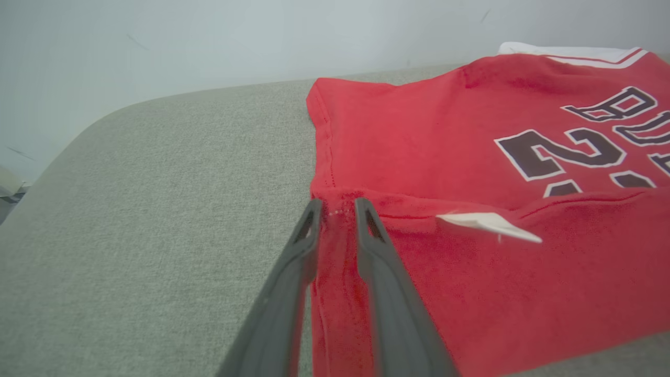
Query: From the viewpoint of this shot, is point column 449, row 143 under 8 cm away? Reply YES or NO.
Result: NO
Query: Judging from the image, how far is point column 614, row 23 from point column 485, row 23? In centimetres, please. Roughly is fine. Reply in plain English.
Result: The estimated distance from point column 485, row 23 to point column 614, row 23 is 24 cm.
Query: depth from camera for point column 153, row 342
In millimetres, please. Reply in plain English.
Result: Looking through the camera, point column 153, row 342 is about 128 mm away.
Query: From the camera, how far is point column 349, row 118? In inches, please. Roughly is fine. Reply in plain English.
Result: In this image, the depth of point column 349, row 118 is roughly 8 in.
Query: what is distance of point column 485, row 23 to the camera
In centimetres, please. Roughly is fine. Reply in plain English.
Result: Seen from the camera, point column 485, row 23 lies at a depth of 41 cm.
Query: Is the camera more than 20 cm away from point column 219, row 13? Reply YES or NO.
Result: YES
